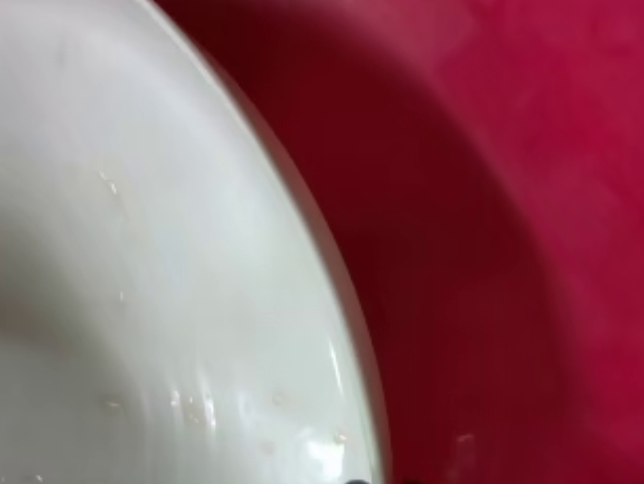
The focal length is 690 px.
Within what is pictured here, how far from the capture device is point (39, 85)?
117mm

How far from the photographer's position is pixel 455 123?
0.357ft

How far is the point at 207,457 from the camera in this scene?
0.11 meters

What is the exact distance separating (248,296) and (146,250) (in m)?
0.02

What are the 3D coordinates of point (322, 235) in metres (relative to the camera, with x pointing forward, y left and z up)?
(0.103, 0.000, 0.001)

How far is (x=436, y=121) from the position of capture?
0.11 meters

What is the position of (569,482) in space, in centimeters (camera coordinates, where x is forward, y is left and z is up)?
(11.0, -4.1, -4.0)

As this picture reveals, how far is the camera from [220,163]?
104 millimetres

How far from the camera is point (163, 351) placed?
115 millimetres

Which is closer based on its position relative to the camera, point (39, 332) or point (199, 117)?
point (199, 117)

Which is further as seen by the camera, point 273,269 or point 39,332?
point 39,332

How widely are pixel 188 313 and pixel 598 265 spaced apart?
0.213 feet

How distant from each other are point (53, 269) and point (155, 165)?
2.9cm

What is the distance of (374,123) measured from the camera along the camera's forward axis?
114 mm

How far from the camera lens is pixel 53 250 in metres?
0.12

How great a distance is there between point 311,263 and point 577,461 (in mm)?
56

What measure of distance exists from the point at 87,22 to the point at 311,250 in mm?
50

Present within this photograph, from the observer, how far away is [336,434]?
10.3cm

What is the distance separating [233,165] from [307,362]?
0.03 m

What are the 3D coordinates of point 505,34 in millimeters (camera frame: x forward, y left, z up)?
(104, -28, 32)
